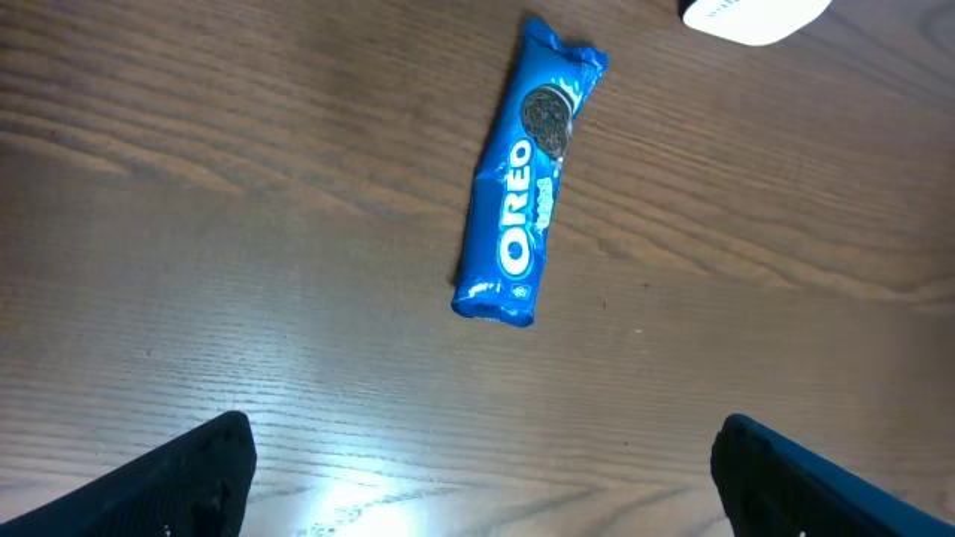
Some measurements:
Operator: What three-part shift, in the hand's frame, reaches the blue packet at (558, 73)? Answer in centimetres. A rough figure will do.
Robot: right by 5 cm, then up by 5 cm, then forward by 26 cm
